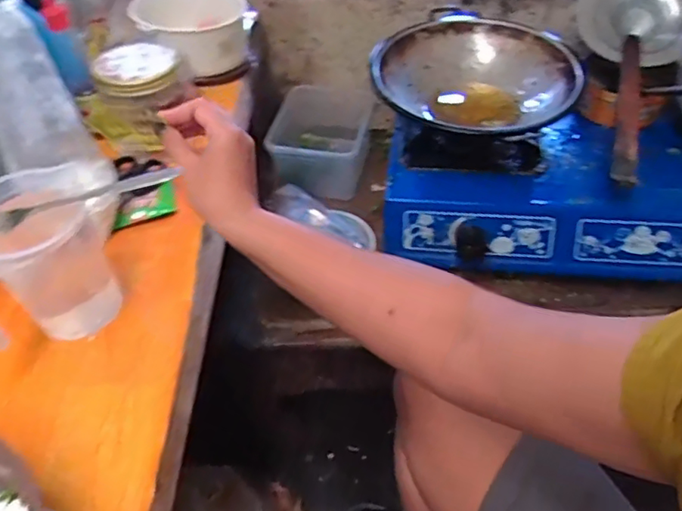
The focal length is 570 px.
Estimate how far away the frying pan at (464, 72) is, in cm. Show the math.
Edge pixels: (371, 52), (578, 98)
Physical size ≈ 32.7 cm
Size in the image = √((578 − 371)² + (98 − 52)²) = 212 px
Distance from the camera = focal length × physical size ÷ size in the image = 570 × 32.7 ÷ 212 = 87.9 cm
